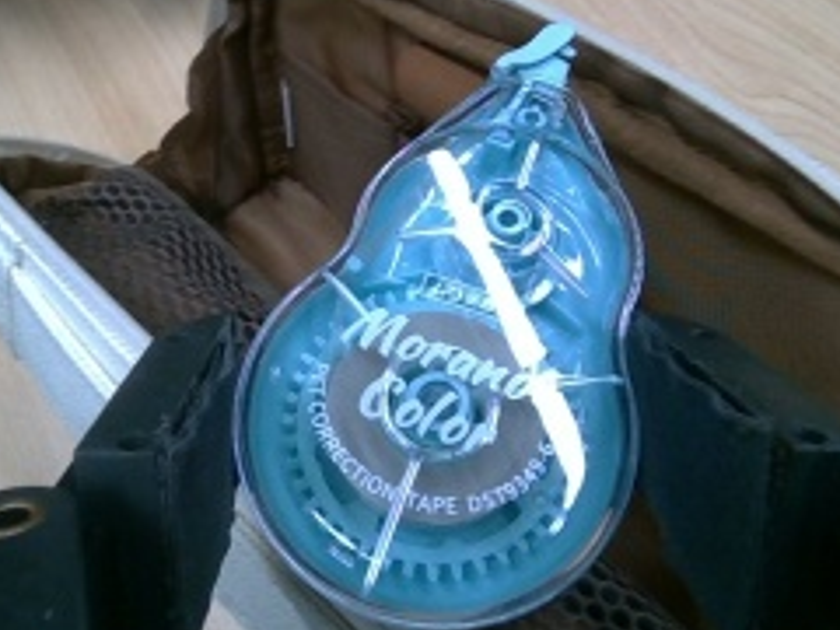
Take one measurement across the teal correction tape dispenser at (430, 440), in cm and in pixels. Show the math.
Actual size ≈ 5.9 cm
Opposite edges: (319, 587), (621, 188)
Apparent size = √((621 − 319)² + (587 − 188)²) = 500 px
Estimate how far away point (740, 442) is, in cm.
7.2
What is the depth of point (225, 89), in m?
0.22
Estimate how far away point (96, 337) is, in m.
0.13
